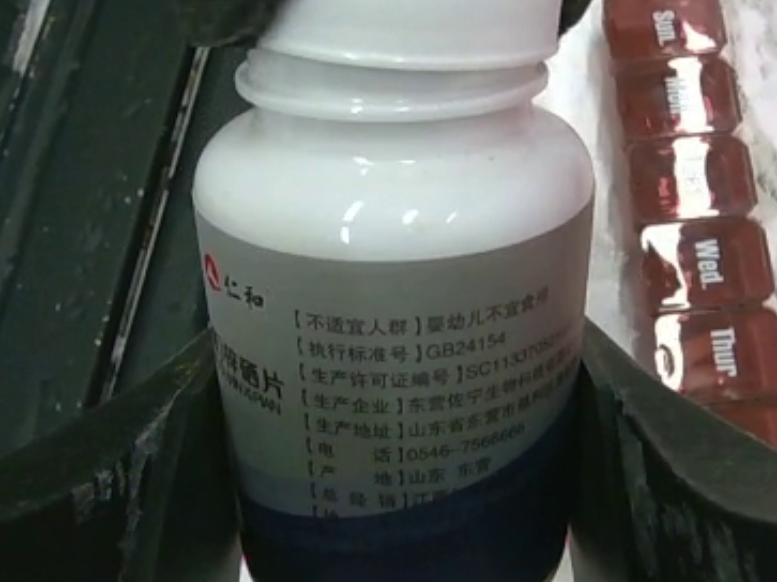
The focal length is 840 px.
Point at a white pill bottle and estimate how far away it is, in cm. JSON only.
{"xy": [397, 285], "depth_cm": 8.8}
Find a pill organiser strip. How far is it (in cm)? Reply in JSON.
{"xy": [694, 221], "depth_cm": 26.7}
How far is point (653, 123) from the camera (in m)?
0.278
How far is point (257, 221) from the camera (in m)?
0.090
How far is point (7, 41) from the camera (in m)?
0.331
